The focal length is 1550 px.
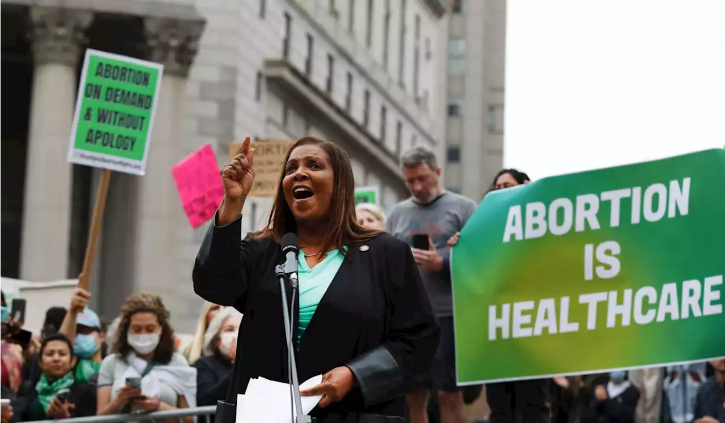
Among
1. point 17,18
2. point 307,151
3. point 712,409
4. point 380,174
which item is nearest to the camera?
point 307,151

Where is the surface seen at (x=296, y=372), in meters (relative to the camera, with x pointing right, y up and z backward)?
(-0.23, -0.56, -5.39)

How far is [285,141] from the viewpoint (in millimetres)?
16797

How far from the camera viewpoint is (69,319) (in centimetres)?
1134

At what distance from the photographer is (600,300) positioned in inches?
396

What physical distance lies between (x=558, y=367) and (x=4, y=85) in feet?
93.3

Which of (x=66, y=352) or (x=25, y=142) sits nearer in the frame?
(x=66, y=352)

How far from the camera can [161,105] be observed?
3419 centimetres

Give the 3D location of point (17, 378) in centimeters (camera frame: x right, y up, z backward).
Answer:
(-236, -114, -1065)

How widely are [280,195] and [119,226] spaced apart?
29049 millimetres

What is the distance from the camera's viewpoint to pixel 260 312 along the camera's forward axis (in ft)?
18.5

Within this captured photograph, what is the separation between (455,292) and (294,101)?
122 feet

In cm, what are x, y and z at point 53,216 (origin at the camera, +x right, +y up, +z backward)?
(-638, -10, -3206)

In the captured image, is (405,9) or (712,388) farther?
(405,9)

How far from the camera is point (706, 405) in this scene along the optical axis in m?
12.9

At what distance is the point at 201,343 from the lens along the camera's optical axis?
1195cm

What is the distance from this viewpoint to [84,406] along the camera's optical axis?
10.6m

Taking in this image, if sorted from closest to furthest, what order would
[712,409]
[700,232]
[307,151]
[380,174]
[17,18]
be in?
[307,151], [700,232], [712,409], [17,18], [380,174]

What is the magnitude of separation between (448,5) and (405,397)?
70.9m

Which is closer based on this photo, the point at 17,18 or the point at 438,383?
the point at 438,383

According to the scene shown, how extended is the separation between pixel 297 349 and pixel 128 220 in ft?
94.7

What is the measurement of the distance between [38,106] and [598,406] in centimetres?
1980

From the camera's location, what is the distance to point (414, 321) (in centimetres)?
579
